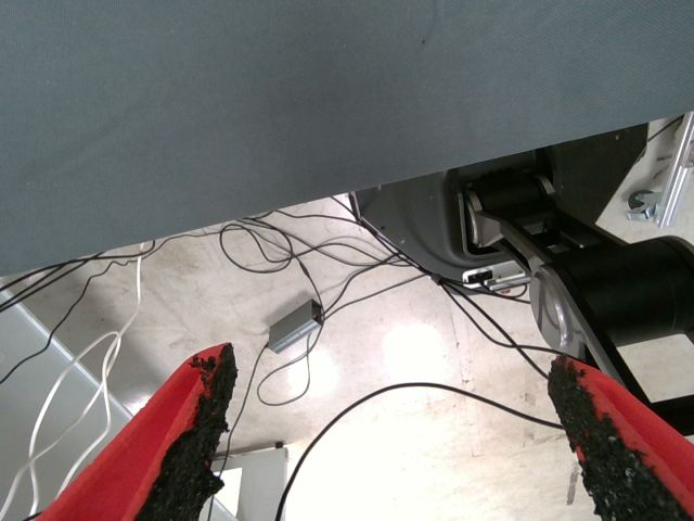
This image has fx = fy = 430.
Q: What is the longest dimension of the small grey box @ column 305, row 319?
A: 0.24 metres
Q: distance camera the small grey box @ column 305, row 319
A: 1.52 metres
